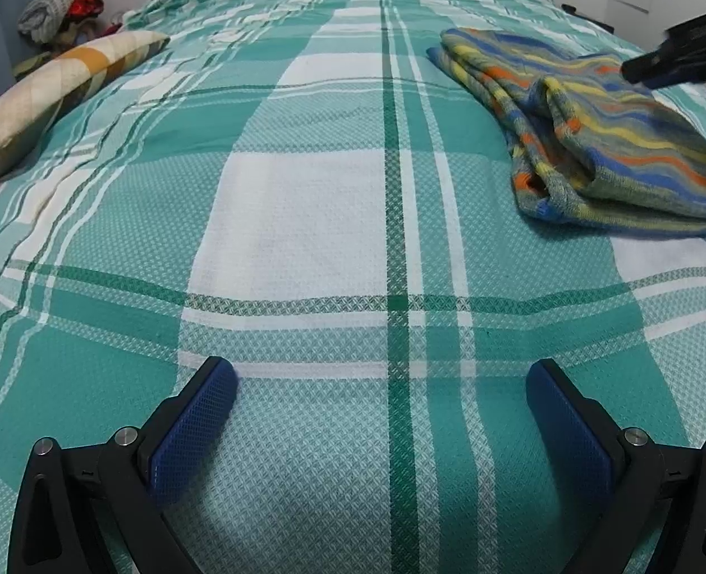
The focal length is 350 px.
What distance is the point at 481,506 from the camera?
2.93 inches

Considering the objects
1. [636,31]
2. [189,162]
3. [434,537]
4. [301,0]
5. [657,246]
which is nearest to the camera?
[434,537]

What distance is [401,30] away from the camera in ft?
1.006

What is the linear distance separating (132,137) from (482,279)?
223 millimetres

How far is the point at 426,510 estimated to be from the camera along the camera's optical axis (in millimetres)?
76

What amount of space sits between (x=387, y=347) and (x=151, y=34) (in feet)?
1.839

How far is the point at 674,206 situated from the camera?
11.6 cm

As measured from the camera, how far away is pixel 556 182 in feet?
0.398

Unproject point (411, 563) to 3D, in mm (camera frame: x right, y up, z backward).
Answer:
(13, -70, -67)

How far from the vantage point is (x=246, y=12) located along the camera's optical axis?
567 millimetres

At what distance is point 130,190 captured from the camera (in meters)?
0.146

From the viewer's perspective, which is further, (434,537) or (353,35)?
(353,35)

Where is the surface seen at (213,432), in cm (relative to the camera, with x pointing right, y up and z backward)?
(-4.0, -4.1, -8.7)

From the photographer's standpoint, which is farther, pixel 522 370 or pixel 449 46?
pixel 449 46

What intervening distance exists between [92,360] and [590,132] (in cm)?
23.3

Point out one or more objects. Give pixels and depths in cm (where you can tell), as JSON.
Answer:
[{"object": "pillow", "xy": [42, 105]}, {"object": "bare checked bedspread", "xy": [328, 205], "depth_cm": 13.7}]

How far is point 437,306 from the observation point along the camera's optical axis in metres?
0.111

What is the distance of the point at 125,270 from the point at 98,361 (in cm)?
3.9
